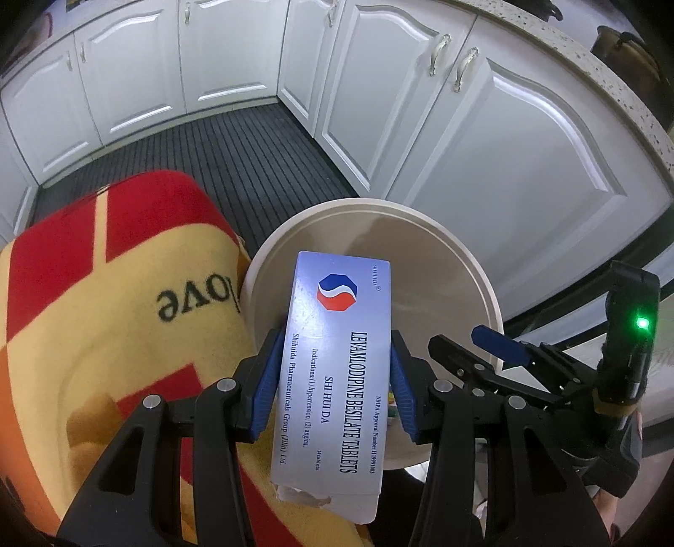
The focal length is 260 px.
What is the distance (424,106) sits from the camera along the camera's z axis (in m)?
0.45

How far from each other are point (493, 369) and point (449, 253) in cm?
18.3

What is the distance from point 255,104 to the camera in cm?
106.4

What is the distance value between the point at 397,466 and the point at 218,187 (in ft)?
2.98

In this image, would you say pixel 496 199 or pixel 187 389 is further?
pixel 496 199

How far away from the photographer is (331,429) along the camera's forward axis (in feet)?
0.29

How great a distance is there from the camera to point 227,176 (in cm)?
83.7

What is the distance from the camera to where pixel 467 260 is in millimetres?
270

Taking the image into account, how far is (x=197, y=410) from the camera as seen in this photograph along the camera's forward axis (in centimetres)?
6.3

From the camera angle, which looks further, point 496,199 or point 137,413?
point 496,199

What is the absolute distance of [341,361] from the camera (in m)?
0.10

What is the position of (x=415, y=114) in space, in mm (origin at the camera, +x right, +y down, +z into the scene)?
(186, -364, 483)

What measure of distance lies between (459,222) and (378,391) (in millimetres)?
515

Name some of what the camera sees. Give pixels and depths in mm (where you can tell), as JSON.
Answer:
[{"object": "pale blue-grey cardboard tablet box", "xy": [337, 362], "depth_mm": 101}, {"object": "red-and-yellow blanket", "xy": [105, 316]}, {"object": "round beige plastic bin", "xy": [435, 280], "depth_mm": 318}]

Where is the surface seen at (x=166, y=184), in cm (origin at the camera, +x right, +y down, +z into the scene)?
(-12.8, -6.9, 16.0)

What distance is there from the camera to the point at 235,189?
81.3cm

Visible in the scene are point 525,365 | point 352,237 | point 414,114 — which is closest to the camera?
point 525,365

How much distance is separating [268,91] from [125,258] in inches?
51.08
